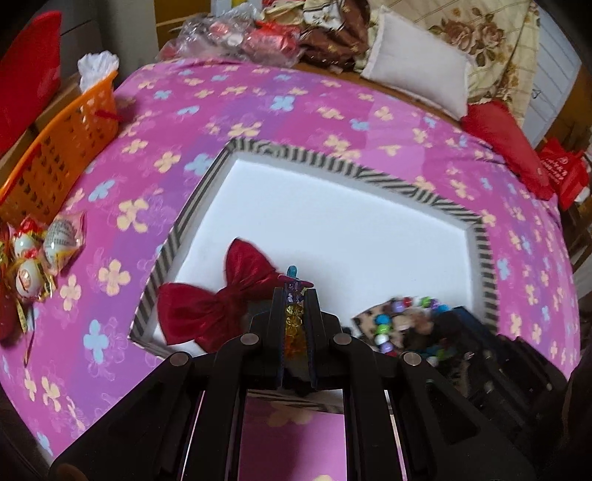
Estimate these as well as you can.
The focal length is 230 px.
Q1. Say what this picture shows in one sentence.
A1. A black gripper is positioned over a white tray containing a dark red bow and colorful beads on a table with a flowery cloth.

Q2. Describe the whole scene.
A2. A black gripper reaches over a white tray with a striped rim, which holds a dark red bow and some colorful beads. The tray sits on a pink and purple floral tablecloth, with an orange basket and shiny wrapped items to the left. A white pillow, red fabric and clear plastic packaging are around the far side of the table.

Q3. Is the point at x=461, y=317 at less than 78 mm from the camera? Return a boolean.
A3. false

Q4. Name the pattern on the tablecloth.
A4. Flowers on pink and purple

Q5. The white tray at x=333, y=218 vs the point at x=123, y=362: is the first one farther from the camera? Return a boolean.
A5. true

